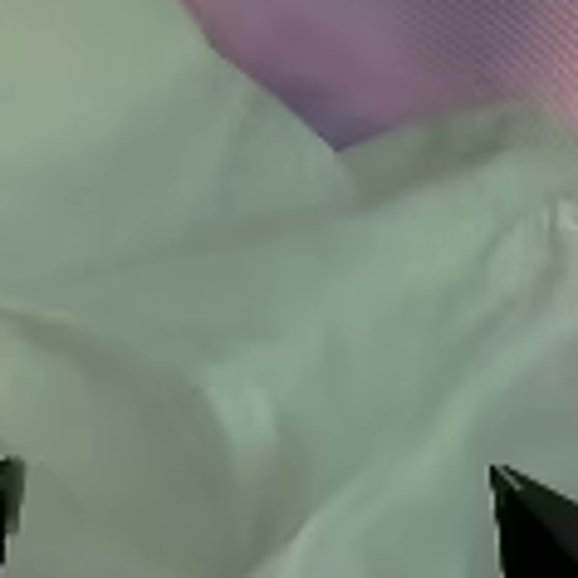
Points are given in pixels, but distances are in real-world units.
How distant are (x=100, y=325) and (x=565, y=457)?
121 millimetres

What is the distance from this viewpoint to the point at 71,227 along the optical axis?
0.850 ft

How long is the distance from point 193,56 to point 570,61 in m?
0.086

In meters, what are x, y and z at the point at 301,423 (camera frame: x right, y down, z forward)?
(0.003, 0.032, 0.266)

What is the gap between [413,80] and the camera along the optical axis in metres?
0.262

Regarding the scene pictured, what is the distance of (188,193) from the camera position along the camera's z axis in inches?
10.31

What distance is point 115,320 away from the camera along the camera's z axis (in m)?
0.257

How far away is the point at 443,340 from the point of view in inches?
10.71

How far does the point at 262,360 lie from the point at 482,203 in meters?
0.063

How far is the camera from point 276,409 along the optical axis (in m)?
0.263

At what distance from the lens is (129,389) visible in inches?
10.19

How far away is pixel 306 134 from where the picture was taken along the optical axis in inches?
10.30

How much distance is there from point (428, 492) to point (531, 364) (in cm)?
4.0

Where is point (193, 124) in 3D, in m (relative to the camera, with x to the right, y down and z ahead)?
(-0.022, -0.037, 0.258)

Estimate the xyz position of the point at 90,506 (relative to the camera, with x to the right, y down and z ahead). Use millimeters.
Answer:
(-48, 52, 266)

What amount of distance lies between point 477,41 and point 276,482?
0.112 metres

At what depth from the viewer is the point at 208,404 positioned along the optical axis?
258 millimetres

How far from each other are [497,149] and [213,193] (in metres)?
0.066
